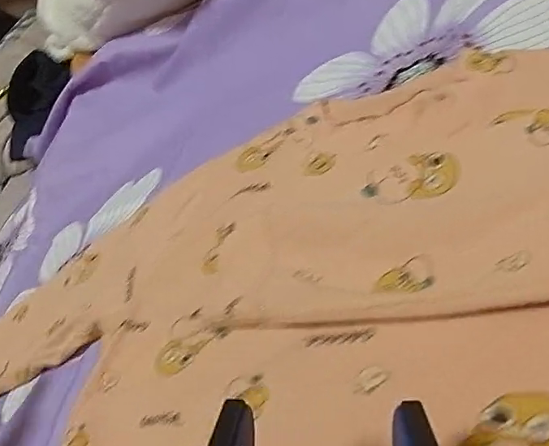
From where the picture was taken, the surface at (142, 212) is about 41.1 centimetres away.
In the comparison between the surface at (465, 327) and the surface at (354, 271), the closer to the camera is the surface at (465, 327).
The surface at (191, 192) has a depth from the camera of 37.8 centimetres.
The Euclidean distance from the surface at (142, 212) to the surface at (71, 151) measures 25.5 centimetres.
The surface at (299, 435) has a depth from the camera of 18.0 centimetres.
The camera is separated from the surface at (71, 151) by 60.0 centimetres.
In the real scene, the surface at (354, 271) and the surface at (191, 192) are separated by 19.1 centimetres, point to point.
